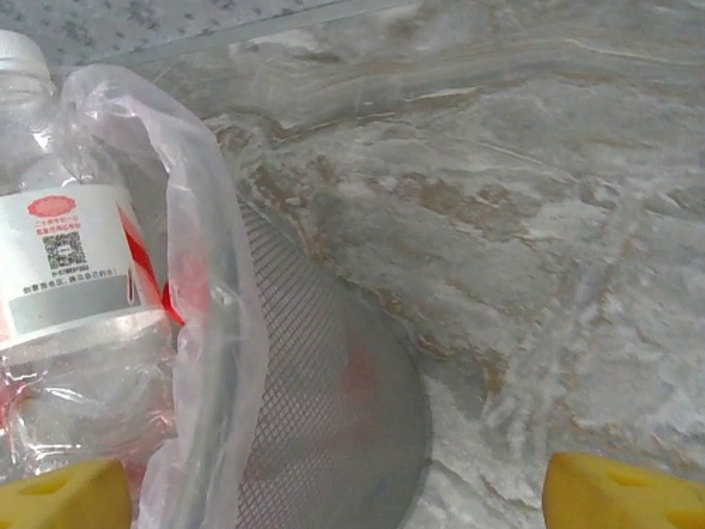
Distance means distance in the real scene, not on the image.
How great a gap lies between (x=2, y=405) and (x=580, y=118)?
0.414 m

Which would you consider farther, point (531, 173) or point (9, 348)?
point (531, 173)

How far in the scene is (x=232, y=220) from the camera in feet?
0.472

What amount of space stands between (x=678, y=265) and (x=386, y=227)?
0.696 feet

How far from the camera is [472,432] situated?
1.252 ft

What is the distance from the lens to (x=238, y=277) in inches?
5.28

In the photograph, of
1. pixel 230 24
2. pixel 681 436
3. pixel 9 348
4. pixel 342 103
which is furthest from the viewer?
pixel 230 24

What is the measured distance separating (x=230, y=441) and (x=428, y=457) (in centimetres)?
28.5

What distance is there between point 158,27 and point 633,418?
26.09 inches

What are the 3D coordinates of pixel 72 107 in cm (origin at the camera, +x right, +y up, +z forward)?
(-10.3, 5.8, 19.8)

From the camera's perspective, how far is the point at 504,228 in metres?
0.421

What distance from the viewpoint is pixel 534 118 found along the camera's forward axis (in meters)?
0.441

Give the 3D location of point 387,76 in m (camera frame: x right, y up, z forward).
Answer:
(0.032, 0.175, 0.516)

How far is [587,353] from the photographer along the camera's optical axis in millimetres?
368

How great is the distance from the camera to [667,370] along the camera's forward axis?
347 millimetres

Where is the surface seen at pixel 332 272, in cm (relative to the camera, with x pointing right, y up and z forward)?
(-1.7, -0.7, 47.0)

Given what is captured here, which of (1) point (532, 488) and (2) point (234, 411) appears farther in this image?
(1) point (532, 488)

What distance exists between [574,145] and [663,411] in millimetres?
198

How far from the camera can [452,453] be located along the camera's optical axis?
0.382 meters

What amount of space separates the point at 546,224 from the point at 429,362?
0.133 m

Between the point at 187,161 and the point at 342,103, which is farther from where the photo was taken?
the point at 342,103

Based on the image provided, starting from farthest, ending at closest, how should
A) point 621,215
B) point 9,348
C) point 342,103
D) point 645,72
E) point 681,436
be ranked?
point 342,103 → point 645,72 → point 621,215 → point 681,436 → point 9,348

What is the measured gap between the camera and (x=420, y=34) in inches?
20.35
